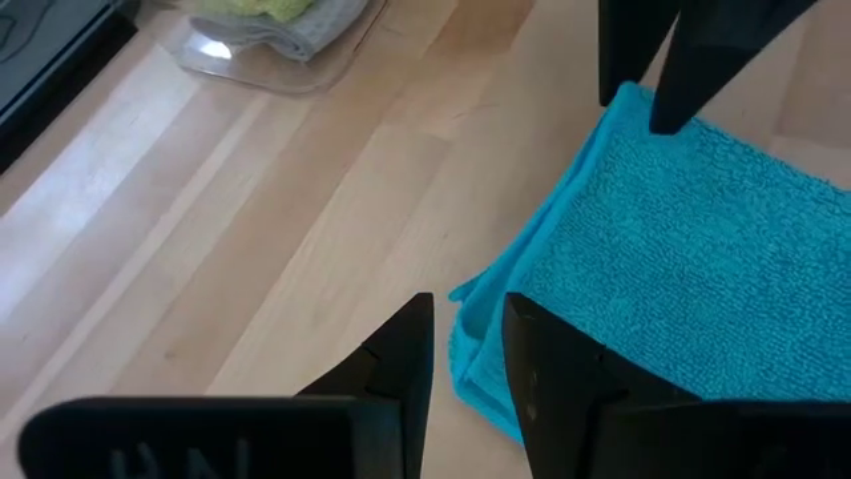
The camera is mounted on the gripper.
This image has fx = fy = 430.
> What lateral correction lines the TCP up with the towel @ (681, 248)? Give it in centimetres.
Something like 9 centimetres to the right.
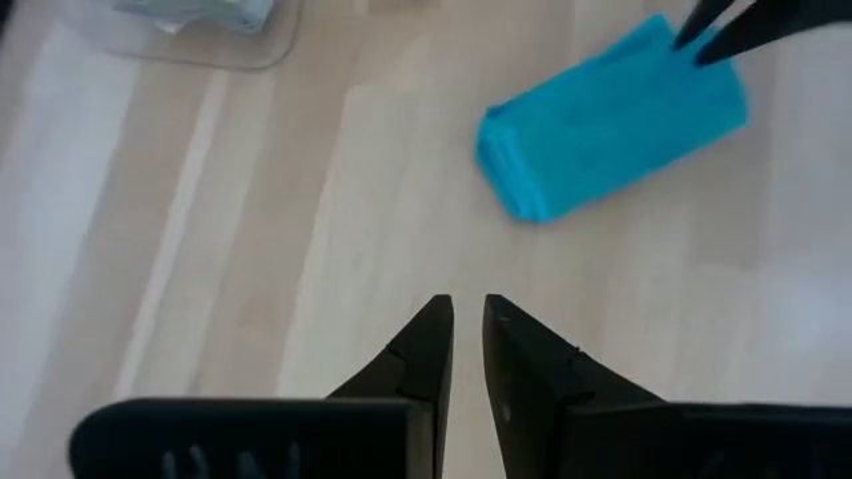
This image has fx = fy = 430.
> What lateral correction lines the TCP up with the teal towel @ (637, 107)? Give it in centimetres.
Something like 12 centimetres to the right.
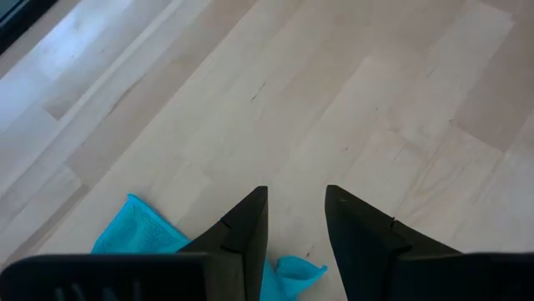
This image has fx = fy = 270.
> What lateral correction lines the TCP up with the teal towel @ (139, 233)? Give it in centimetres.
Something like 13 centimetres to the left.
